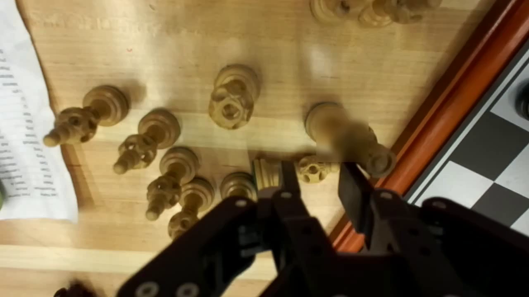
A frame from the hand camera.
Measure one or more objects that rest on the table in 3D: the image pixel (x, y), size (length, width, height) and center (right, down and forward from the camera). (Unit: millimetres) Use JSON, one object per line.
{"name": "wooden chess piece", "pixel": [236, 92], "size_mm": [27, 25, 56], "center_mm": [-17, -34, 181]}
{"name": "wooden chess piece", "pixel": [103, 105], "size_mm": [26, 22, 65], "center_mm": [-105, -21, 182]}
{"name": "wooden chess piece", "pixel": [159, 129], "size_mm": [25, 21, 64], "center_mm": [-71, -6, 189]}
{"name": "wooden chess piece", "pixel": [179, 166], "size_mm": [25, 21, 64], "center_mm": [-61, 19, 199]}

